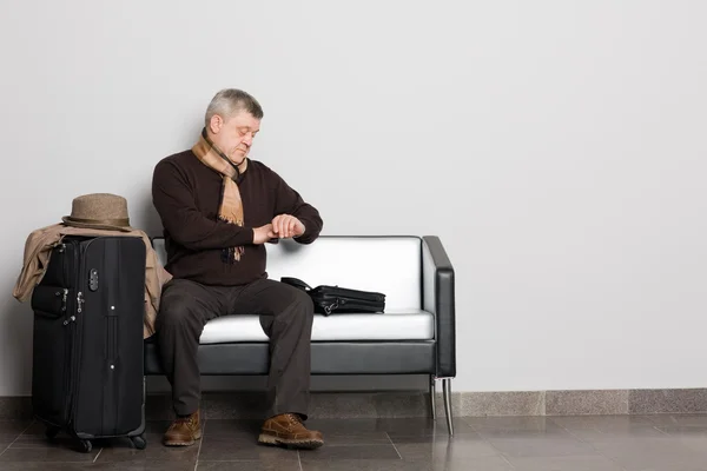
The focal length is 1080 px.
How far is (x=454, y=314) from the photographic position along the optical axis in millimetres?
3857

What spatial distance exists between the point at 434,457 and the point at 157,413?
1.24m

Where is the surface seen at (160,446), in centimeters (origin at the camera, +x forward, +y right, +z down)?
(366, -65, 72)

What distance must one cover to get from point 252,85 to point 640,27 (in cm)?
163

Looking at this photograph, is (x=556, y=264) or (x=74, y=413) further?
(x=556, y=264)

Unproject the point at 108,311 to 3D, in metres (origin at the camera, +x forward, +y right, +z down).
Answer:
(3.51, -0.80, 0.25)

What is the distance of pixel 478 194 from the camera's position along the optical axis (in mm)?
4441

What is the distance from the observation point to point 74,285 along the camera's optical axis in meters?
3.50

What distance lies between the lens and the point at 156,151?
4.31 metres

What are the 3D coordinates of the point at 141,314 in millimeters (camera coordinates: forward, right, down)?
(3590, -705, 265)

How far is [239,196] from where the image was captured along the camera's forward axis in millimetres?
4008

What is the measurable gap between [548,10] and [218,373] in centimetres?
204

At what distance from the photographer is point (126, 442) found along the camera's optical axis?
369cm

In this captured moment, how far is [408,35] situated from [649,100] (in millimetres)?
1054

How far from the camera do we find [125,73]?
14.1ft

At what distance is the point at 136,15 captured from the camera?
4289 mm

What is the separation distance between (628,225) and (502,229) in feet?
1.77

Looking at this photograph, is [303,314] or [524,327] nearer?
[303,314]

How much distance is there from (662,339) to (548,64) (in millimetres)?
1249

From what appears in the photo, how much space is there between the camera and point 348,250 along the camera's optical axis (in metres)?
4.25

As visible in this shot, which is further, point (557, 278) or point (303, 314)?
point (557, 278)
